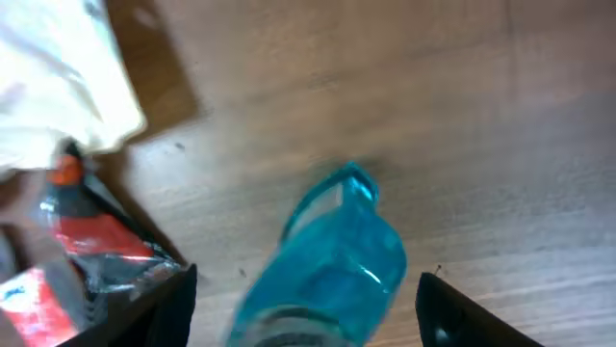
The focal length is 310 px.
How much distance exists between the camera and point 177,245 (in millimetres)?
242

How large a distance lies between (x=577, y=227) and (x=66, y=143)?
343 millimetres

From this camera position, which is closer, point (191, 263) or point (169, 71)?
point (169, 71)

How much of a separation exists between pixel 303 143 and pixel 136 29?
0.466 ft

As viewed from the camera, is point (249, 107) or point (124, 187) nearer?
point (249, 107)

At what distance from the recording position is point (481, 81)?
196mm

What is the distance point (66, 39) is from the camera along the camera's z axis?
197mm

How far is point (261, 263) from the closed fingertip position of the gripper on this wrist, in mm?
149

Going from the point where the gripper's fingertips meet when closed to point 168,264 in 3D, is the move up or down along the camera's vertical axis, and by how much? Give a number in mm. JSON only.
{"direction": "down", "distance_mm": 37}

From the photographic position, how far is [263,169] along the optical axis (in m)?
0.223

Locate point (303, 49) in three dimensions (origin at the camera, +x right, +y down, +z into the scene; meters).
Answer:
(-0.001, -0.081, 0.206)

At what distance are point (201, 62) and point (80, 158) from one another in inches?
4.11

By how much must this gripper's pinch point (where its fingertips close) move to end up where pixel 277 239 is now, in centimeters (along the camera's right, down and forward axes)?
(-2.0, 1.5, 13.6)

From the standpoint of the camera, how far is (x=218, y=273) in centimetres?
24.2

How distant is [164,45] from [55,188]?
12.0 centimetres

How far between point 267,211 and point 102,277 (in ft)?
0.430

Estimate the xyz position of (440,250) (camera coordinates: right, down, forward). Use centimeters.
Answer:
(9.5, 5.4, 21.8)

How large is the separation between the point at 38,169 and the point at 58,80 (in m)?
0.088

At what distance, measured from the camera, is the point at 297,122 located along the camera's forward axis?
0.214 meters

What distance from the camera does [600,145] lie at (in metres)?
0.194

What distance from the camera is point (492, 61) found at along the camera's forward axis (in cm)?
19.3

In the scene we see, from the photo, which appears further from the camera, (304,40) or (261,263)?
(261,263)

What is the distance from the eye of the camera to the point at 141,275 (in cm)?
23.8

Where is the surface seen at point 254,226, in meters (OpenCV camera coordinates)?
(-0.037, 0.040, 0.231)

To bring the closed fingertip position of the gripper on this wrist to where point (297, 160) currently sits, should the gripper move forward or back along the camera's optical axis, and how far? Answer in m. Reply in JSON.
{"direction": "forward", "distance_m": 0.124}
